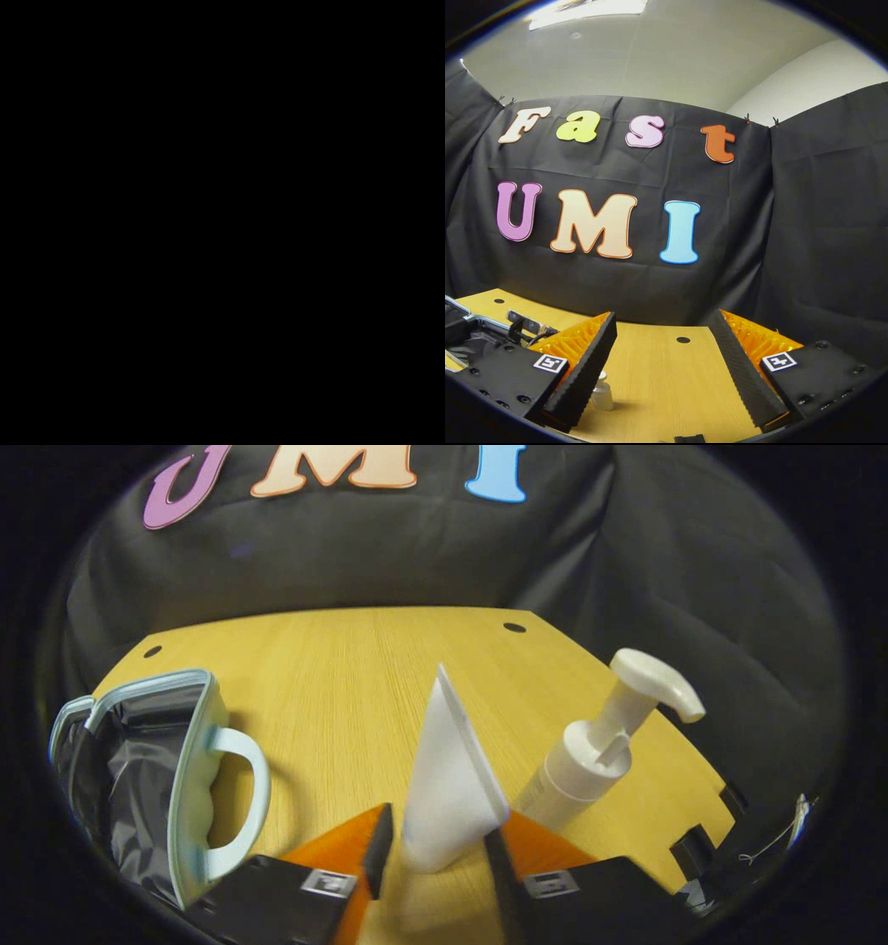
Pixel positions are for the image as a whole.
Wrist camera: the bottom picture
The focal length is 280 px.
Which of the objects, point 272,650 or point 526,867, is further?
point 272,650

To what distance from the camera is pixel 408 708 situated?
303mm

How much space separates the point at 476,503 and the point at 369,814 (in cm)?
71.3

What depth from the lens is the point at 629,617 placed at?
0.674 m

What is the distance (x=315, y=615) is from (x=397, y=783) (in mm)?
480

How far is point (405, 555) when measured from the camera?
55.0cm

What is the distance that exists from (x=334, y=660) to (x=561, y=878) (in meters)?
0.394

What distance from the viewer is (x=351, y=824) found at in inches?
4.18

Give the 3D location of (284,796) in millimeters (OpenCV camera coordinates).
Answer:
(-135, 98, 187)

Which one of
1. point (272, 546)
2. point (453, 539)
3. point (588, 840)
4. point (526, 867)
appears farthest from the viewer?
point (453, 539)

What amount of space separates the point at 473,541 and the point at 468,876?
72.0 cm

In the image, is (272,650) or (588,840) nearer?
(588,840)

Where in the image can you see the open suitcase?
(153, 785)

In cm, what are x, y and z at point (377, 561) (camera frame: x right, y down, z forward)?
(-15.2, -34.5, 53.7)

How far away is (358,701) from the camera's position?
30.2 centimetres

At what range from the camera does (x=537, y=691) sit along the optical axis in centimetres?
36.7

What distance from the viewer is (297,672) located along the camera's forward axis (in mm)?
338

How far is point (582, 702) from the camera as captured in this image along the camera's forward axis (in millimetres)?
360

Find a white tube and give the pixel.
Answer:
(450, 785)
